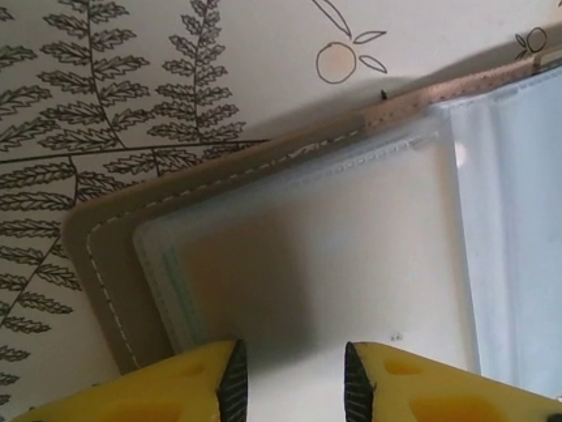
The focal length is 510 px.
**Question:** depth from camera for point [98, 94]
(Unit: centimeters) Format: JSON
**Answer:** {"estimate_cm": 8}

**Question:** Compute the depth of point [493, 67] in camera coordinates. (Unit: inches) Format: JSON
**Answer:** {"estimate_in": 4}

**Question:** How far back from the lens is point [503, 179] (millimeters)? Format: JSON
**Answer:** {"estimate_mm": 112}

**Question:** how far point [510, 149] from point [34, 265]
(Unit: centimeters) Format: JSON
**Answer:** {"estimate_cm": 10}

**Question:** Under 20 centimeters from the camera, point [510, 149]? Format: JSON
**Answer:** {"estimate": true}

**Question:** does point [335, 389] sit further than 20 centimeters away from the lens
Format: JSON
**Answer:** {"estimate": false}

